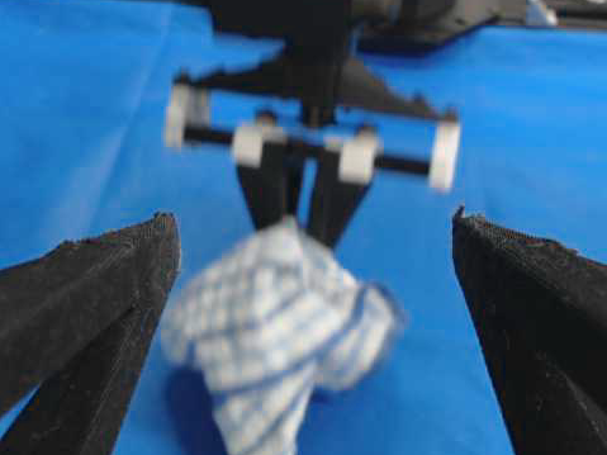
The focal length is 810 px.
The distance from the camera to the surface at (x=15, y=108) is 0.631 m.
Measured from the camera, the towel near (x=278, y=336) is 0.370 m away.
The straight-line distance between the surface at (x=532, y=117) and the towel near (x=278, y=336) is 0.365 m.
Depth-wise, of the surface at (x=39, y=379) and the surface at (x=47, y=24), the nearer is the surface at (x=39, y=379).
